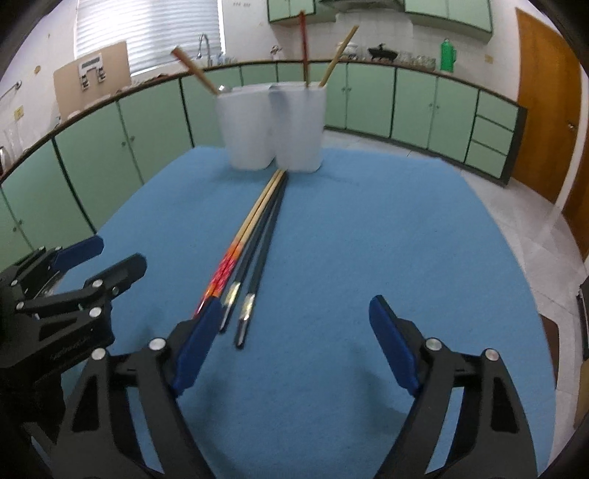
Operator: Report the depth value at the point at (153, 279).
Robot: ~18.3 centimetres.
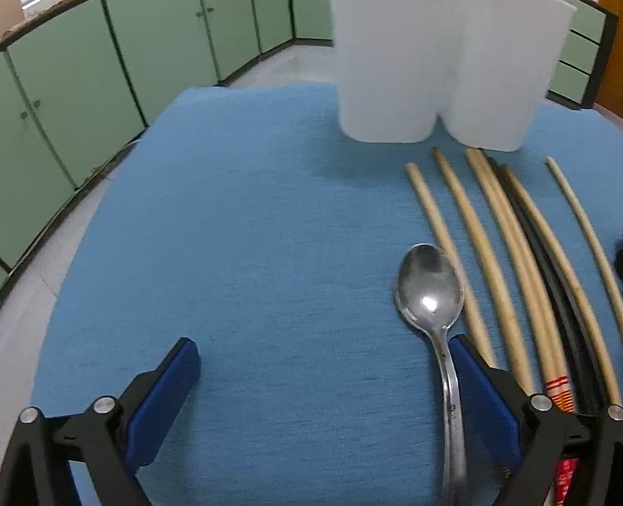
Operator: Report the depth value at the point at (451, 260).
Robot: ~13.2 centimetres.
